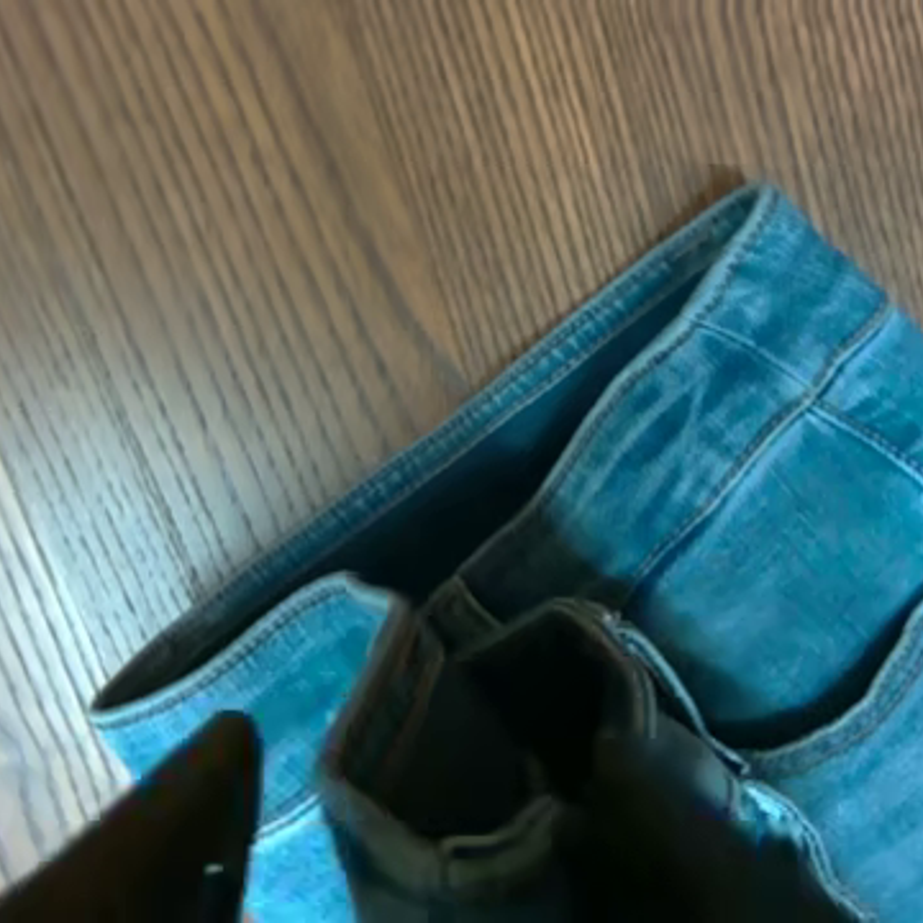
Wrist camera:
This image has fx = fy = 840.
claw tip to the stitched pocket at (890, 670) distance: 0.162 m.
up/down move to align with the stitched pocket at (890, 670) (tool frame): 0.065 m down.
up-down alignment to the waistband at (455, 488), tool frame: 0.025 m down.
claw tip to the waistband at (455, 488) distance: 0.117 m.
